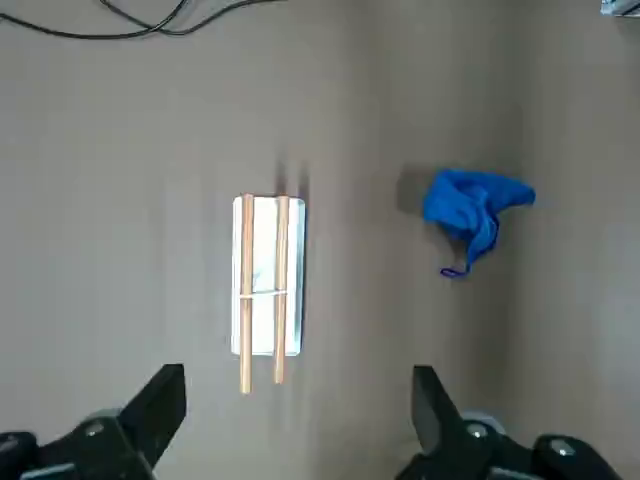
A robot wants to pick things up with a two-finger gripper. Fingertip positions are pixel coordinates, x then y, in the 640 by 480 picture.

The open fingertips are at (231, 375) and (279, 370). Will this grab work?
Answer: No

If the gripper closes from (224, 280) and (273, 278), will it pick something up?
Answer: Yes

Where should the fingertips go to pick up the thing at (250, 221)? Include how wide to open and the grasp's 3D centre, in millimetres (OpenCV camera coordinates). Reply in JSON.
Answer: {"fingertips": [[234, 291], [263, 292]], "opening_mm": 37, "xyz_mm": [-94, 60, 503]}

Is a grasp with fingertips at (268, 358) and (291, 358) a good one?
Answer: Yes

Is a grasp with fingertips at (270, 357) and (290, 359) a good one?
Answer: Yes

